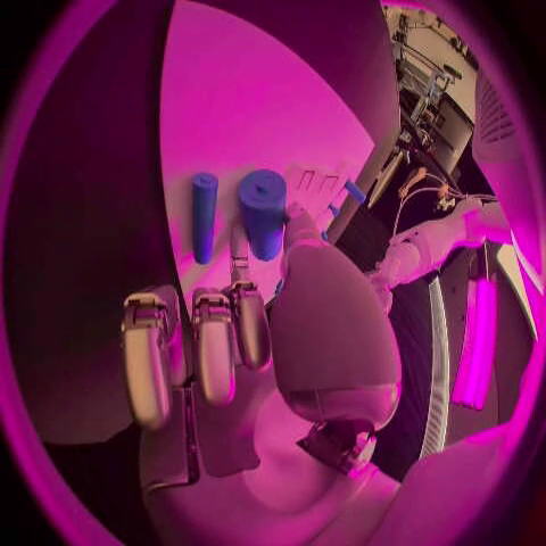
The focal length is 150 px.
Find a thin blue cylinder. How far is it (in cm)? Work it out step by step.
Position in the image: (205, 215)
Edges: (204, 173), (204, 264)
Size in the image = 264 - 173 = 91 px
Physical size ≈ 5.1 cm
Depth = focal length * physical size / size in the image = 150 * 5.1 / 91 = 8.4 cm
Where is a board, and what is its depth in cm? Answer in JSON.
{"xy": [228, 102], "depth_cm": 6.2}
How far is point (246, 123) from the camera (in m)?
0.076
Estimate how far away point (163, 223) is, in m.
0.084
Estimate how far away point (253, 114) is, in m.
0.075
